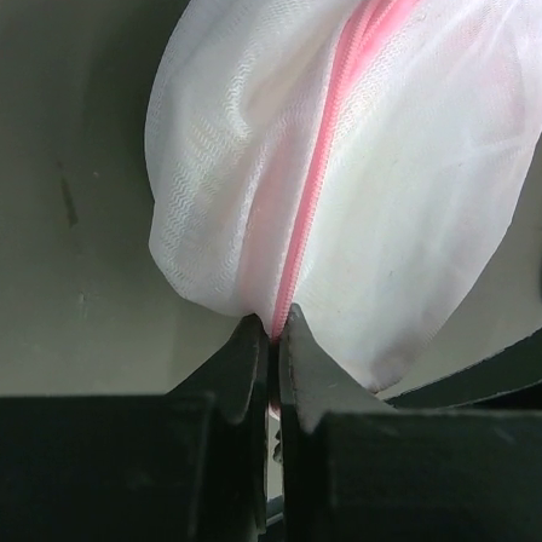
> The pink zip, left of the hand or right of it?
right
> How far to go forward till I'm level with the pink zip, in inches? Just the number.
1.9
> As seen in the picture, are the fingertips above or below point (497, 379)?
above
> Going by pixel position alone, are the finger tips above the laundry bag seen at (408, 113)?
no
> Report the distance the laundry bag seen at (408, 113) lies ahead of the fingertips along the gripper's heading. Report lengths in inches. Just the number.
2.7
